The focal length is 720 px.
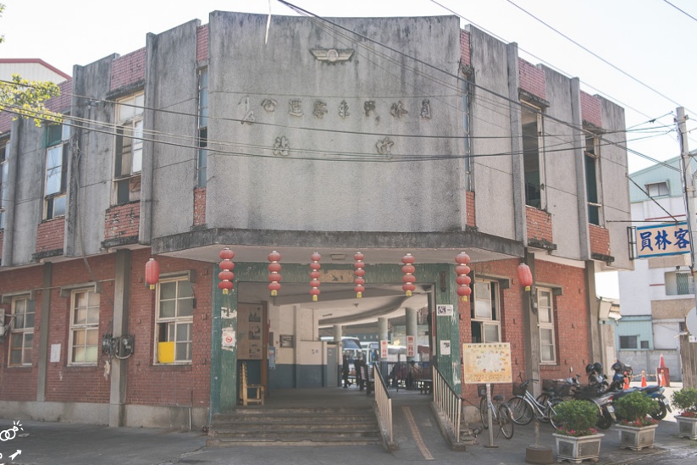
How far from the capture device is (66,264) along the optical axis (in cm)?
2034

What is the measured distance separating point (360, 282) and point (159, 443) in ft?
17.6

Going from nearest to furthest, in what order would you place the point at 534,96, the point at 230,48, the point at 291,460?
the point at 291,460
the point at 230,48
the point at 534,96

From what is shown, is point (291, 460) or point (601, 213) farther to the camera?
point (601, 213)

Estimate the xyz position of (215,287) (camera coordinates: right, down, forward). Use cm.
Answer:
(-306, 126, 1648)

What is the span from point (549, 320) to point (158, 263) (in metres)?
11.1

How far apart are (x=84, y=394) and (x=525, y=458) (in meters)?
11.5

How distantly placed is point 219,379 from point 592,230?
11.5m

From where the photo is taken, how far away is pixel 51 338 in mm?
20295

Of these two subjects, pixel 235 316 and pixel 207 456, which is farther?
pixel 235 316

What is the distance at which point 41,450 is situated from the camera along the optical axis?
48.8 ft

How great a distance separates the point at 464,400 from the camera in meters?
17.2

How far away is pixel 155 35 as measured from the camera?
17788 millimetres

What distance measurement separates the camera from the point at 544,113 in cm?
1912

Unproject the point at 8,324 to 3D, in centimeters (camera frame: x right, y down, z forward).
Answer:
(-1034, 281, 2168)

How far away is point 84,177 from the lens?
19.0 m

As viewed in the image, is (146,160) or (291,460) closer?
(291,460)

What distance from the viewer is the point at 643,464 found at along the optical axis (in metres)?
14.0

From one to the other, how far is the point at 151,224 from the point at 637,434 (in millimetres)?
11616

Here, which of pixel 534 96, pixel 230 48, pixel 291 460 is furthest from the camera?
pixel 534 96

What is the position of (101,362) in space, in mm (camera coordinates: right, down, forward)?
(-6432, 3391, 18608)

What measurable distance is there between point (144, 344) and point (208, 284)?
100 inches

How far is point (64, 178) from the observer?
64.8 ft
